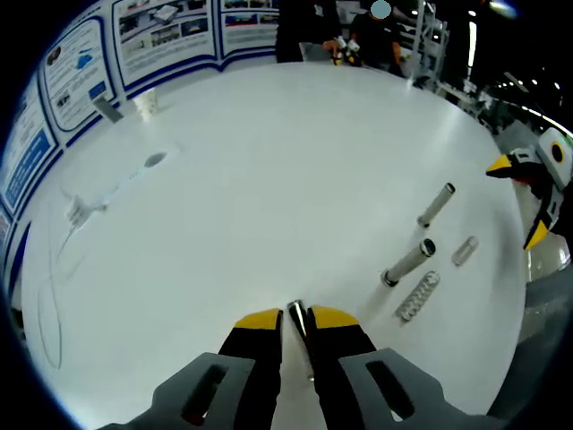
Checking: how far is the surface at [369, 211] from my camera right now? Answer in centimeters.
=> 18.0 centimeters
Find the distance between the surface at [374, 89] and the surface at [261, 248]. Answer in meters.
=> 0.670 meters
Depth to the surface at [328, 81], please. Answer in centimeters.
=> 50.0 centimeters
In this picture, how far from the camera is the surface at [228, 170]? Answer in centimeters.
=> 21.2 centimeters
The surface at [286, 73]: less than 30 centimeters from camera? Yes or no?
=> no
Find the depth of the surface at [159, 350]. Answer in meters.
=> 0.097 meters
